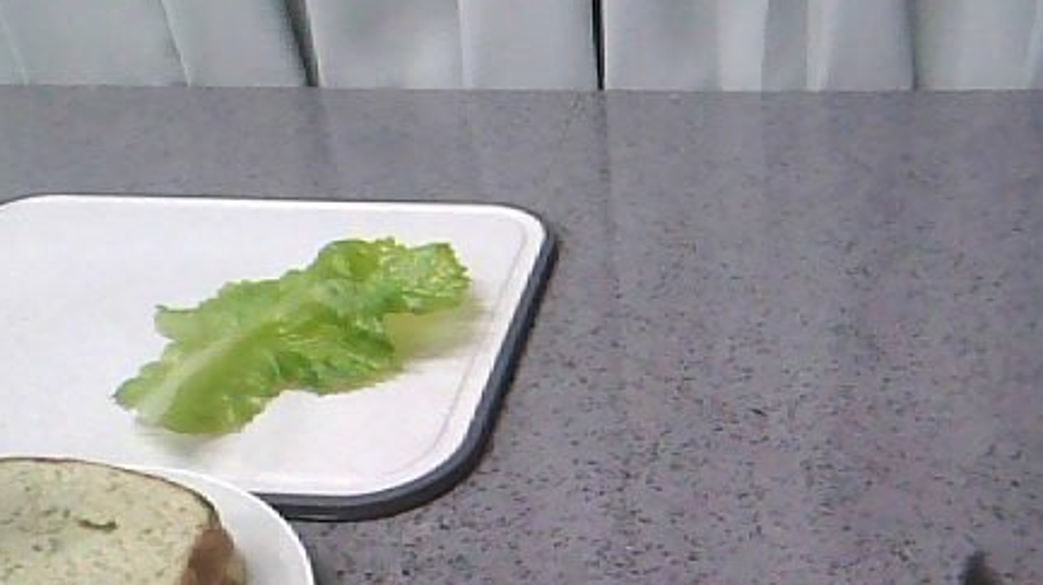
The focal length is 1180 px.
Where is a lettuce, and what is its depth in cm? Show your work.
Position in the image: (304, 328)
Edges: (119, 402), (465, 269)
Span in the image = √((465 - 119)² + (402 - 269)²) = 371 px
Physical span ≈ 15.1 cm
Depth = focal length · physical span / span in the image = 1180 · 15.1 / 371 = 48.0 cm
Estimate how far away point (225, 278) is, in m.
0.570
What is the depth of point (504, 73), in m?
0.783
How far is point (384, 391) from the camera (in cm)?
48.4
